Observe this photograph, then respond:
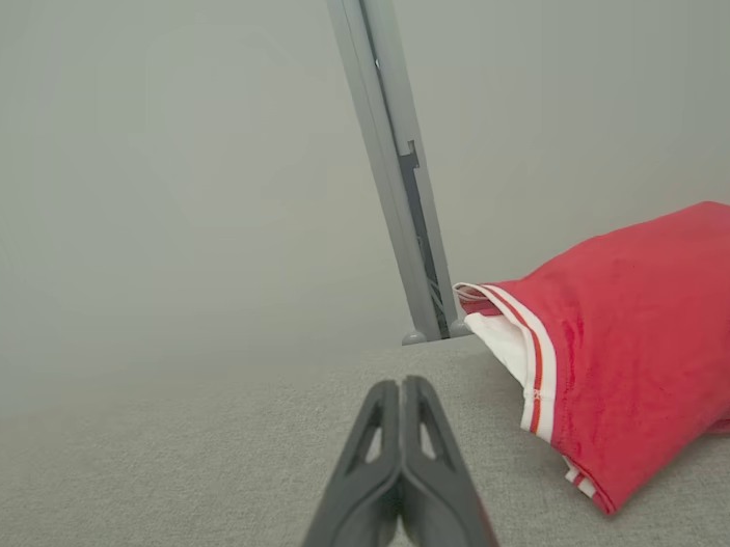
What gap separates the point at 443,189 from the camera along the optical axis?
2.283 feet

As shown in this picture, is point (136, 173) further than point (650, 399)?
Yes

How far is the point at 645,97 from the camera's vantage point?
0.619 metres

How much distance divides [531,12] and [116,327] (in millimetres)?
720

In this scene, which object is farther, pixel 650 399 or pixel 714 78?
pixel 714 78

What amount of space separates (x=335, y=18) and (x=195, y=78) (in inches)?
7.64

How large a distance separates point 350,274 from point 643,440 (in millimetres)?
553

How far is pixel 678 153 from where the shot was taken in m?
0.627

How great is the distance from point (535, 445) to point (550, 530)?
5.7 centimetres

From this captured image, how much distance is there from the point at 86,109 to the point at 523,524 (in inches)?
29.55

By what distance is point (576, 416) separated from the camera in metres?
0.238

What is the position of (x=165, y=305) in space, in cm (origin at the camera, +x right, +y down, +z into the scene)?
(-30.3, 5.1, 79.3)

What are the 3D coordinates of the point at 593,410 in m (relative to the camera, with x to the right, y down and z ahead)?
(0.113, 0.067, 0.240)

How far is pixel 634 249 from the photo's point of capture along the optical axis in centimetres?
32.3

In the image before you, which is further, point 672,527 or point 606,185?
point 606,185

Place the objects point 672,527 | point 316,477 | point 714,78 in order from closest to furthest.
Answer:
point 672,527
point 316,477
point 714,78

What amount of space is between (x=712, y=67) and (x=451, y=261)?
0.378m

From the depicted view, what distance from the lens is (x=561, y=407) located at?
9.42 inches

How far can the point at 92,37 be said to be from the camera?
701 millimetres

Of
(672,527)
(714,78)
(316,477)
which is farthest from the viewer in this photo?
(714,78)

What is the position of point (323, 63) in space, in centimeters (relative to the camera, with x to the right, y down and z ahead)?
(-5.1, -25.8, 68.3)

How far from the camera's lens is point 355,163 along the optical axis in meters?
0.710

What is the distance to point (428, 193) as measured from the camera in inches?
27.54
